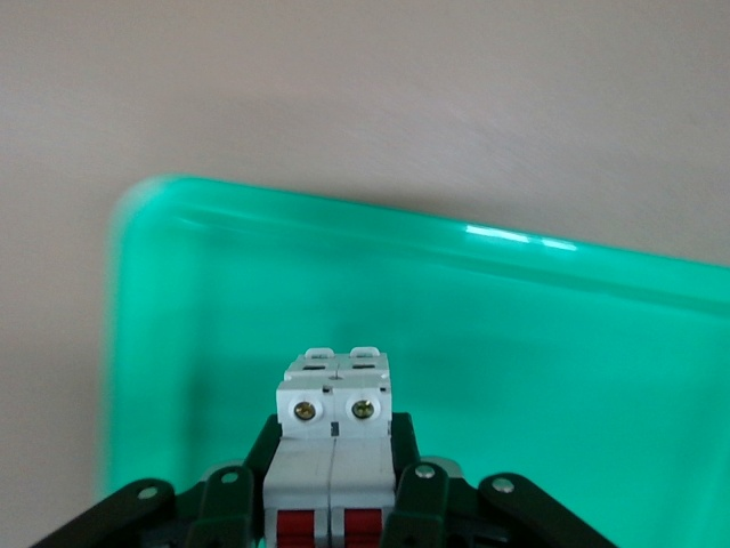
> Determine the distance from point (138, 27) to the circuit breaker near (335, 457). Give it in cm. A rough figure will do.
approximately 22 centimeters
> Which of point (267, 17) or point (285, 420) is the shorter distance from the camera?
point (285, 420)
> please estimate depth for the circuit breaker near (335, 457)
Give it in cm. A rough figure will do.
approximately 13 centimeters
